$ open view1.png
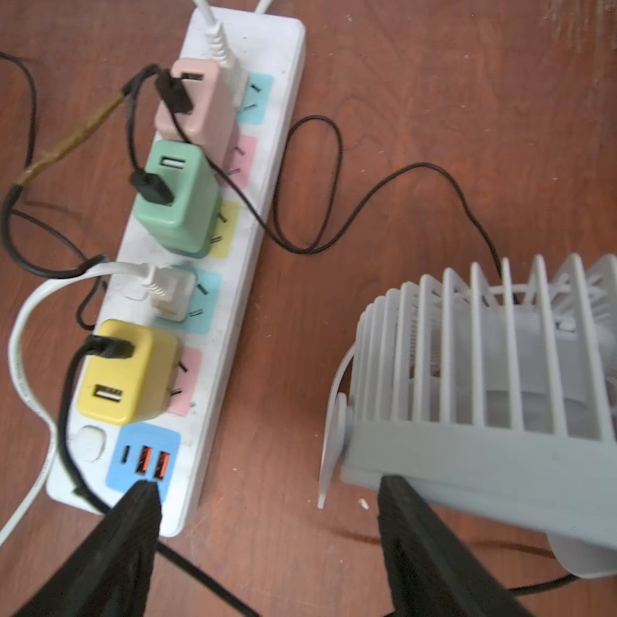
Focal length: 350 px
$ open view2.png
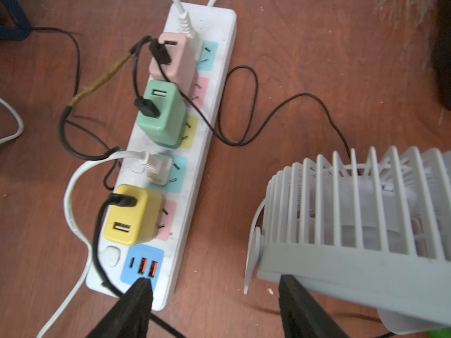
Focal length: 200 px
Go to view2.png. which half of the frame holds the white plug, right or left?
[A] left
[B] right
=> [A]
